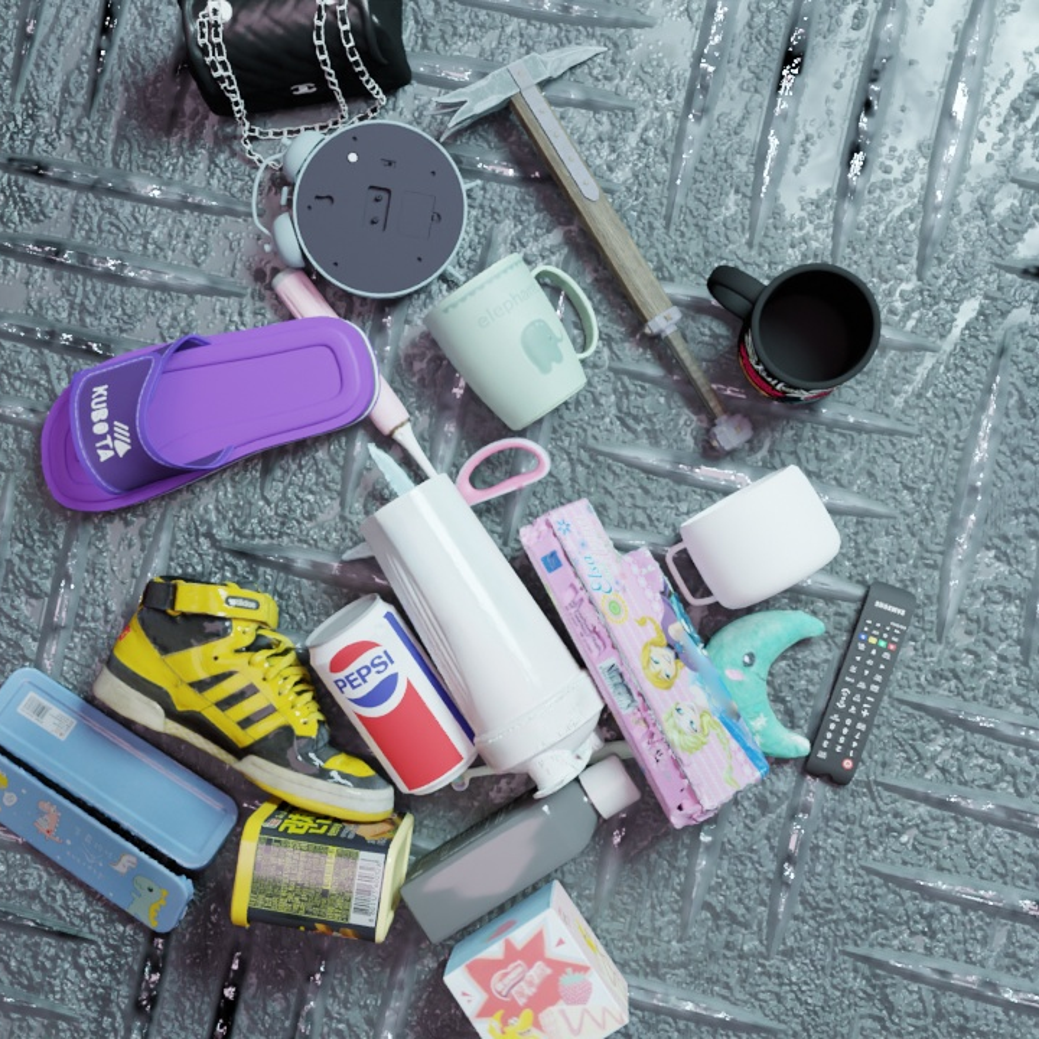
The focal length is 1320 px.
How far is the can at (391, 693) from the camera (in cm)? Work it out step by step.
Edge pixels: (335, 611), (450, 783)
Actual size across the view ≈ 14.5 cm
Size in pixels = √((450 - 335)² + (783 - 611)²) = 207 px
Depth = focal length · actual size / size in pixels = 1320 · 14.5 / 207 = 92.5 cm
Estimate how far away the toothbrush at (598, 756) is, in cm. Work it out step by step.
Edge pixels: (452, 782), (629, 748)
Actual size across the view ≈ 13.1 cm
Size in pixels = √((629 - 452)² + (782 - 748)²) = 180 px
Depth = focal length · actual size / size in pixels = 1320 · 13.1 / 180 = 96.1 cm
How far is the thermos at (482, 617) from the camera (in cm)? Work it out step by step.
Edge pixels: (390, 502), (575, 779)
Actual size across the view ≈ 22.9 cm
Size in pixels = √((575 - 390)² + (779 - 502)²) = 333 px
Depth = focal length · actual size / size in pixels = 1320 · 22.9 / 333 = 90.8 cm
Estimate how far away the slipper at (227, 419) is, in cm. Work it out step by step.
Edge pixels: (40, 461), (368, 342)
Actual size across the view ≈ 24.8 cm
Size in pixels = √((368 - 40)² + (461 - 342)²) = 349 px
Depth = focal length · actual size / size in pixels = 1320 · 24.8 / 349 = 93.8 cm
